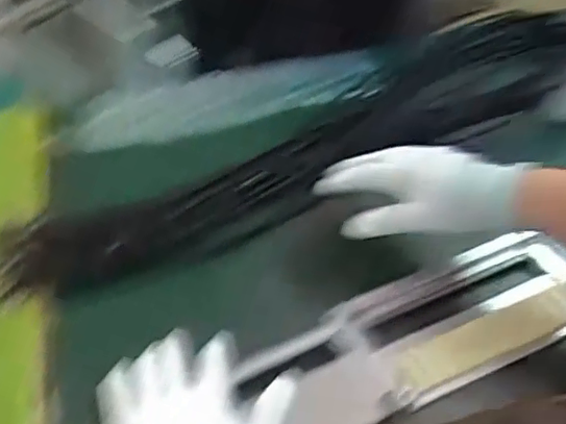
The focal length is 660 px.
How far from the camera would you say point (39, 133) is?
62.7 centimetres

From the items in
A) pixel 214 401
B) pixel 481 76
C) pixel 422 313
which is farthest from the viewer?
pixel 481 76

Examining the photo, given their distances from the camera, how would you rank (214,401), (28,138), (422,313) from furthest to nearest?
(28,138) > (422,313) > (214,401)

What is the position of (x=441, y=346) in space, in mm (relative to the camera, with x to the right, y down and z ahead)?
(126, 108, 531)

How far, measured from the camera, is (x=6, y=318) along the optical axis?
54.1 cm

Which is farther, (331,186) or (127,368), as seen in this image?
(331,186)

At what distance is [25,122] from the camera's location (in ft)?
2.04

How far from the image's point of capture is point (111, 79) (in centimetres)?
174.0

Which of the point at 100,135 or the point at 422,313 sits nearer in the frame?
the point at 422,313

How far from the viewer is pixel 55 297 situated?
21.14 inches

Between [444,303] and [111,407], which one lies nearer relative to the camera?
[111,407]

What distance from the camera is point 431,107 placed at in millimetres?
732

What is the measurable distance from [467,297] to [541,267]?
2.55 inches

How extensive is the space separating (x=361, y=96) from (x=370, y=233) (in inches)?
9.67

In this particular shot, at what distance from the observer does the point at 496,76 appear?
0.73 meters

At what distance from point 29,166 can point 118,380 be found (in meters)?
0.28

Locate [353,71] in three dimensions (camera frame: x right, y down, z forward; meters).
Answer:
(0.077, -0.154, 0.739)

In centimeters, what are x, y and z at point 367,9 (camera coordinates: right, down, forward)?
(14.4, -35.0, 117.7)

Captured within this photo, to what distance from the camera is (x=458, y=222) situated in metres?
0.51

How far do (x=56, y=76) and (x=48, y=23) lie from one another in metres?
0.17

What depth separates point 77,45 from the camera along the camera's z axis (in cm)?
162.5

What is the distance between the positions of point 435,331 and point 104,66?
139.8cm

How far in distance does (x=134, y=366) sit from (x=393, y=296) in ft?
0.70
